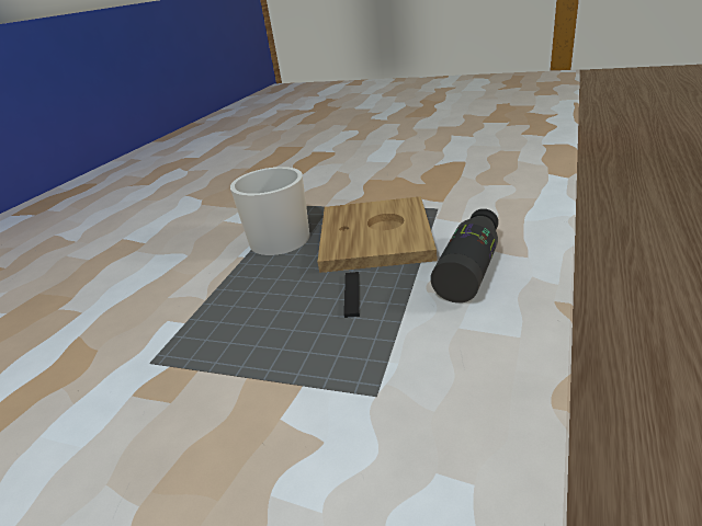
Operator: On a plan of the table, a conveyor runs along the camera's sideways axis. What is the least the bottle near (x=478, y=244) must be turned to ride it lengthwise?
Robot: 64 deg
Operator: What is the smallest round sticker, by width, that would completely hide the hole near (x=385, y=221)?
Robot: 0.04m
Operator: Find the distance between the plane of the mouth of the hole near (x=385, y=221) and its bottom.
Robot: 0.01m
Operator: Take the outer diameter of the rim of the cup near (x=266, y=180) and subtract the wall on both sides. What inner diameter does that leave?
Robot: 0.07m
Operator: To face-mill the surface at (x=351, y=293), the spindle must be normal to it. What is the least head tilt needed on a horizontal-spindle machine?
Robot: 90 deg
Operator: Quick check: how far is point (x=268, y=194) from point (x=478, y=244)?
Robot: 0.22m
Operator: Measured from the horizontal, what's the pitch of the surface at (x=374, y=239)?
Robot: 0 deg
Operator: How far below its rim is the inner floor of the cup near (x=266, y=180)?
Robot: 0.07m
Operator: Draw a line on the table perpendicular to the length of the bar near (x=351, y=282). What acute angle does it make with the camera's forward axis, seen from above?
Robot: 89 deg
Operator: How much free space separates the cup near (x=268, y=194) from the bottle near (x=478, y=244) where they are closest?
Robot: 0.17m
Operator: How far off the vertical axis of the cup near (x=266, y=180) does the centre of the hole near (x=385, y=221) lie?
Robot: 0.13m
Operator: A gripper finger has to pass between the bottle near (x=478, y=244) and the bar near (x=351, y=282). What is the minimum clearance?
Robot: 0.07m
